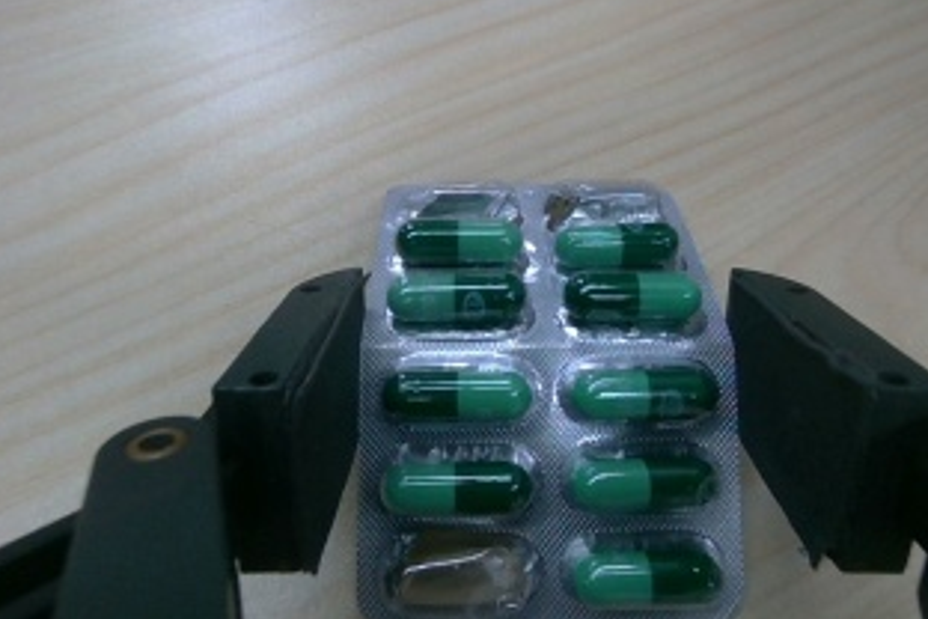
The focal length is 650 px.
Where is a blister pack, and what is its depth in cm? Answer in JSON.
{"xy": [548, 409], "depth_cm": 8.6}
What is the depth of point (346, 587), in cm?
8.4
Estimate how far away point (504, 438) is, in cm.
8.5
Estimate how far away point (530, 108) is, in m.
0.150
